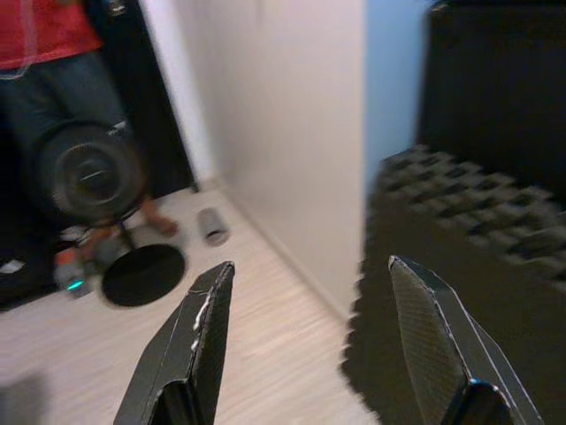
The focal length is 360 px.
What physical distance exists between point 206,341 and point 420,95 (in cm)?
63.1

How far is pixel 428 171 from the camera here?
0.570m

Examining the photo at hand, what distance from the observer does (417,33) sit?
1.818 ft

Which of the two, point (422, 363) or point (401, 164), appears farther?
point (401, 164)

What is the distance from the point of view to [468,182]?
52.4 centimetres

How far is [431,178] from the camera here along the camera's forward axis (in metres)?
0.558

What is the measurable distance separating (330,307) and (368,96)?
2.152ft

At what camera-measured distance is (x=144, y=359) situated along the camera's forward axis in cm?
7.3

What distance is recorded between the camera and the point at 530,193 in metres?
0.475

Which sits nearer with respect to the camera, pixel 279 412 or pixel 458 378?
pixel 458 378

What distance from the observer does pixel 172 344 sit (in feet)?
0.247

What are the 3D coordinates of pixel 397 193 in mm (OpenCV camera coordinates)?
(180, -31, 584)

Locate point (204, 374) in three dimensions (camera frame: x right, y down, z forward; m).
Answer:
(-0.017, 0.034, 0.077)

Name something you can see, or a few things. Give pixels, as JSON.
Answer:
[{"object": "red shirt", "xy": [49, 36]}]

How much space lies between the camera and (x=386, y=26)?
527 mm

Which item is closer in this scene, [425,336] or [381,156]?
[425,336]

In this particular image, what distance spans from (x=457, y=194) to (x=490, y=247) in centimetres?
9.1

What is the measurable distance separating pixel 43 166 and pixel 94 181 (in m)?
0.131
